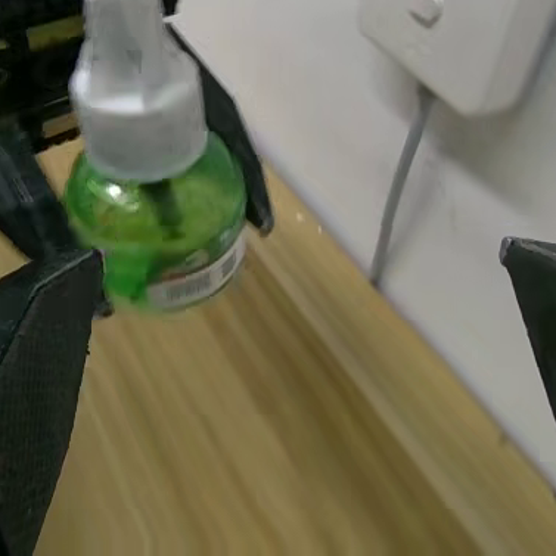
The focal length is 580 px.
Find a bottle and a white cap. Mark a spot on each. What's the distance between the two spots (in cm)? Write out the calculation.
Bottle: at (157, 195), depth ≈ 12.3 cm
White cap: at (133, 83), depth ≈ 10.7 cm
Difference across the image ≈ 2.1 cm
Depth difference = 12.3 - 10.7 = 1.6 cm
Total distance = √(difference across the image² + depth difference²) = √(2.1² + 1.6²) = 2.6 cm
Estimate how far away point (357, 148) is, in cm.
36.8
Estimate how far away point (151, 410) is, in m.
0.32
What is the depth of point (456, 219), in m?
0.31
